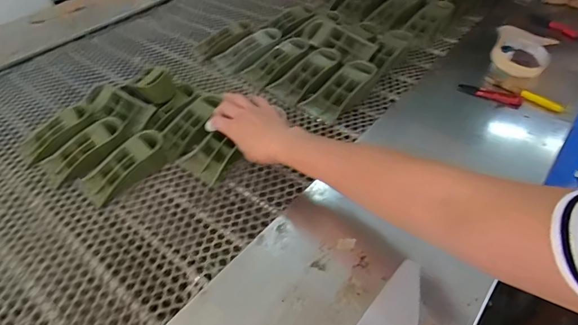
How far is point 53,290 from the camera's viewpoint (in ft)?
1.422

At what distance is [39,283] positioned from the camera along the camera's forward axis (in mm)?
440

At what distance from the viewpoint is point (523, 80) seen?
2.110ft

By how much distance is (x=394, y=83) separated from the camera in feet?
2.276

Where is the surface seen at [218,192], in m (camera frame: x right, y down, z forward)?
(-0.100, 0.043, 0.527)

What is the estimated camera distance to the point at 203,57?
0.785 metres

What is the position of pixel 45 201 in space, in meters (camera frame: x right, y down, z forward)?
(-0.347, 0.055, 0.529)

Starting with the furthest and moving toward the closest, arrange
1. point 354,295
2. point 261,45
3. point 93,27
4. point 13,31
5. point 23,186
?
point 93,27 > point 13,31 > point 261,45 > point 23,186 > point 354,295

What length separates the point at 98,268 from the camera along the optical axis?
0.447m

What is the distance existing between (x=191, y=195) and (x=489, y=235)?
14.80 inches

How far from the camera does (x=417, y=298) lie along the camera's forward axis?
1.220 ft

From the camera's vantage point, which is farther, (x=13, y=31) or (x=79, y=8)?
(x=79, y=8)

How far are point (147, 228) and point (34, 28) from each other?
2.318 feet

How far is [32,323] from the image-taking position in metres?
0.405

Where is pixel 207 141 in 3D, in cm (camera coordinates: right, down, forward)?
(-12.6, -3.2, 56.9)

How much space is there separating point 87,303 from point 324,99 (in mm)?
451

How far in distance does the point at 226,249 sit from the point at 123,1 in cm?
87.4

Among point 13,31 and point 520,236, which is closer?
point 520,236

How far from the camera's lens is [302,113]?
649 millimetres

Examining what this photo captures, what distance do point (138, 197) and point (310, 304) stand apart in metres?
0.295

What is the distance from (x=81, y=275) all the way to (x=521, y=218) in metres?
0.460

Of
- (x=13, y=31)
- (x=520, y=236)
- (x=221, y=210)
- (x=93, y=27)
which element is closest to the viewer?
(x=520, y=236)

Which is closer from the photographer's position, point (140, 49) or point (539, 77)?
point (539, 77)
